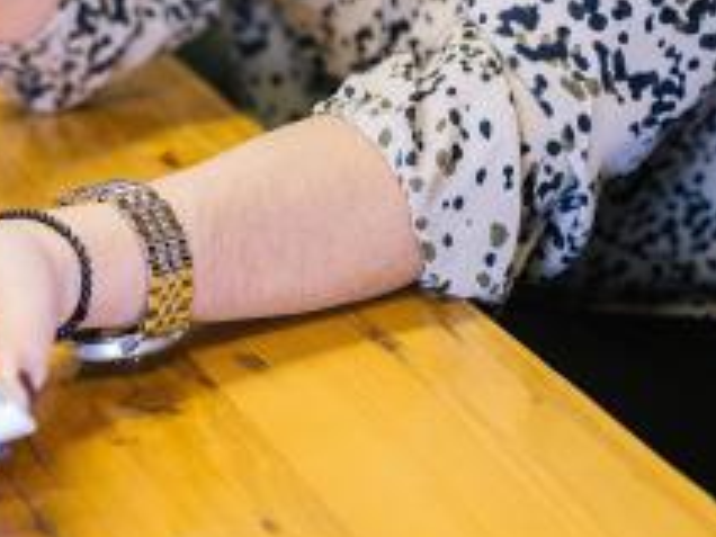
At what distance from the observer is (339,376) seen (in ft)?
3.66

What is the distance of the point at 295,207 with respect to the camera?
46.7 inches

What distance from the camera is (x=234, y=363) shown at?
3.72 ft

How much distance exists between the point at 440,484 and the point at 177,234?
7.7 inches

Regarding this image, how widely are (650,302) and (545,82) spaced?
0.29m

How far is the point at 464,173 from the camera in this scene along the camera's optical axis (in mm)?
1216

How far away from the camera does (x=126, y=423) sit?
1082mm

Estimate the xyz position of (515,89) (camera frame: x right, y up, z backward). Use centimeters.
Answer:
(7, 8, -127)

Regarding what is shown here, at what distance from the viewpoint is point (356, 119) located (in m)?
1.25

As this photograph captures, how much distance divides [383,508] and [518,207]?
26 cm

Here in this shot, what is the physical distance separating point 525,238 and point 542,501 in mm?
308

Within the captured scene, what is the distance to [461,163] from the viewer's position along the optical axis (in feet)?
4.00

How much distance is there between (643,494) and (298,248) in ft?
0.77

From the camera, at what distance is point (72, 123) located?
1.41 metres

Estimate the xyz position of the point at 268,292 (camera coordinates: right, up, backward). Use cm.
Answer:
(-4, -1, -116)

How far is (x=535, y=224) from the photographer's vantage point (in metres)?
1.28

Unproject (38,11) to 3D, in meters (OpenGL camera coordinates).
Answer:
(-0.17, 0.13, -1.39)

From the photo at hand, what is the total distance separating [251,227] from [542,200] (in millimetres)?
166
